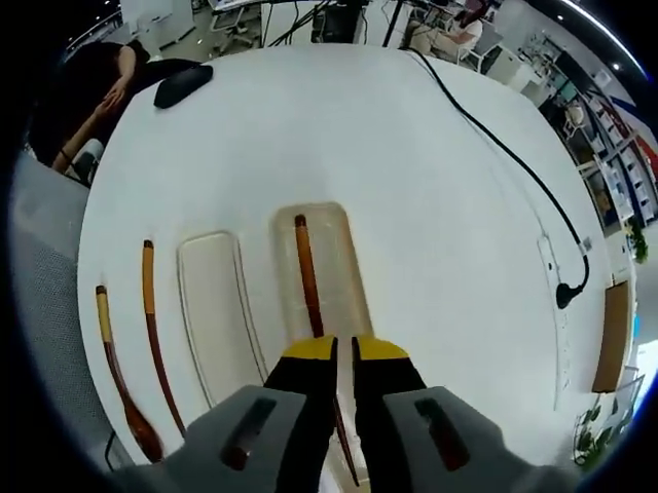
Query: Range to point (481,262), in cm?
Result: 17.3 centimetres.
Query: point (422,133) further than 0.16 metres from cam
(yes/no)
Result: Yes.
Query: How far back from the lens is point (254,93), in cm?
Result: 20.4 centimetres.
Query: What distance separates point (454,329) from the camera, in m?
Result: 0.149 metres.
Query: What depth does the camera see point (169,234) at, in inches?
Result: 5.5 inches.
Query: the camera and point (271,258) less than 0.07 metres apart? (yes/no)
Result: No.
